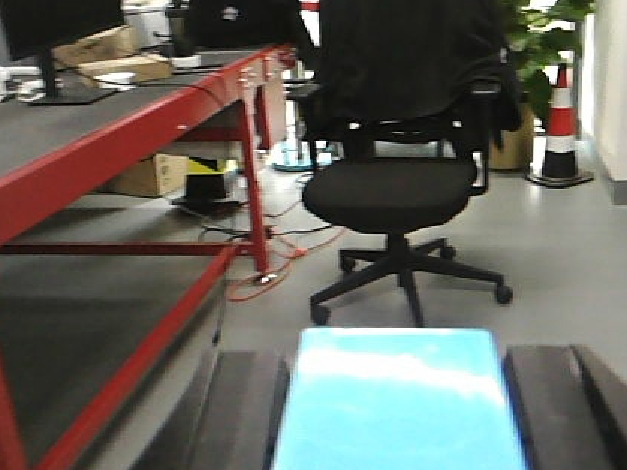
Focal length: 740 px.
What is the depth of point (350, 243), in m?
2.78
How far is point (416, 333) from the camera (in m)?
0.11
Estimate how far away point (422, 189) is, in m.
2.03
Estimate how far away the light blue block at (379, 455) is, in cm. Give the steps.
True size: about 2.9 cm
Opposite edges: (273, 455), (527, 455)
Apparent size = 527 - 273 = 254 px
Distance from the camera = focal length * true size / apparent size = 740 * 2.9 / 254 = 8.4 cm
